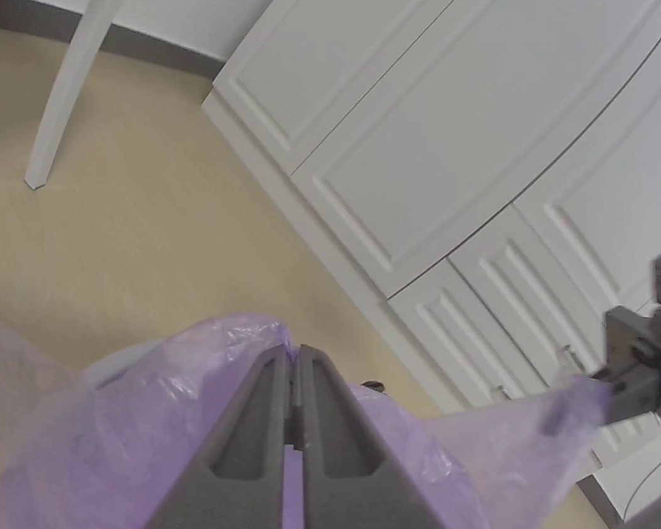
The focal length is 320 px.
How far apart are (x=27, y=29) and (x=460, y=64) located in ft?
3.37

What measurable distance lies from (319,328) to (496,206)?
1.493 feet

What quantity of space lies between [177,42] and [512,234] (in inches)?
43.24

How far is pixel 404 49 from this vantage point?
62.4 cm

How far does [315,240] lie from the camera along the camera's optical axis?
0.86m

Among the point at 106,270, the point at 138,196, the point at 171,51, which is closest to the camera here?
the point at 106,270

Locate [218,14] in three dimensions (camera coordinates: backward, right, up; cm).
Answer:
(-80.6, -35.4, 80.3)

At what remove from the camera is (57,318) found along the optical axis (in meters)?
0.32

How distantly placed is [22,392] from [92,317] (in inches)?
5.39

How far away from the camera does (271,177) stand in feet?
2.81

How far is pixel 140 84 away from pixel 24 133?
17.30 inches

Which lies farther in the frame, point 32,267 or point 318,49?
point 318,49

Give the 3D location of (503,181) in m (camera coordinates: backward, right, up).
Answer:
(-0.643, 0.372, 0.158)

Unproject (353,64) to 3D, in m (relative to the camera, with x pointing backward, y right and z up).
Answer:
(-0.674, 0.065, 0.466)

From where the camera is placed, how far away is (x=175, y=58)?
2.790 ft

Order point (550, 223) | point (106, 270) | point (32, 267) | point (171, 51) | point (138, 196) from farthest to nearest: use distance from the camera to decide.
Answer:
point (171, 51) → point (550, 223) → point (138, 196) → point (106, 270) → point (32, 267)

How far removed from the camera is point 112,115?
0.56 metres

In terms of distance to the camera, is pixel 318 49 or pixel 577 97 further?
pixel 318 49

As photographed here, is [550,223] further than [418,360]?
No

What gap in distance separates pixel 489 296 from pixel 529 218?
192 mm

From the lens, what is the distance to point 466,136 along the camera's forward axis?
64.1 centimetres

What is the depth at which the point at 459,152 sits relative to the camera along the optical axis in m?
0.66

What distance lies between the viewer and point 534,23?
1.666ft
